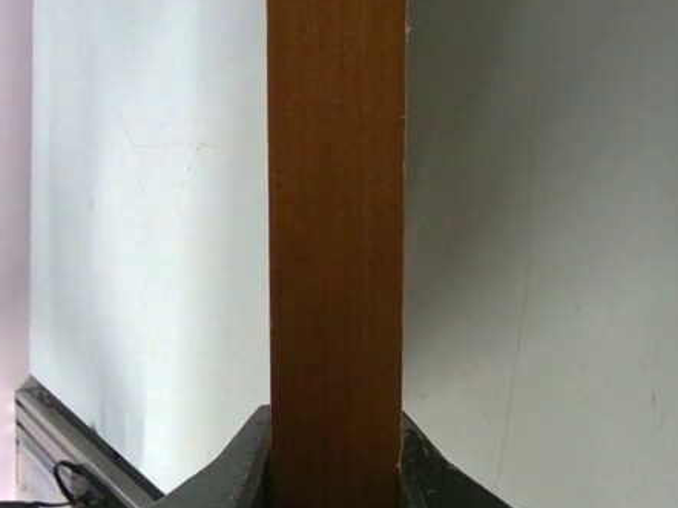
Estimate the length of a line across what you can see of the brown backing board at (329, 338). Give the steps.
Real size ≈ 2.0 cm
Opposite edges: (272, 338), (401, 338)
Size in the image = 401 − 272 = 129 px
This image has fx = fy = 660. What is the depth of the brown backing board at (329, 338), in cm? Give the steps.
Depth = focal length × real size / size in the image = 660 × 2.0 / 129 = 10.2 cm
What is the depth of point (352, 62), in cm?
9.8
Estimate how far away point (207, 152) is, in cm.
50.0
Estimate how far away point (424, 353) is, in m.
0.354
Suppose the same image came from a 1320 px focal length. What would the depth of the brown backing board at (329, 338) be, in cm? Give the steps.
Depth = focal length × real size / size in the image = 1320 × 2.0 / 129 = 20.5 cm
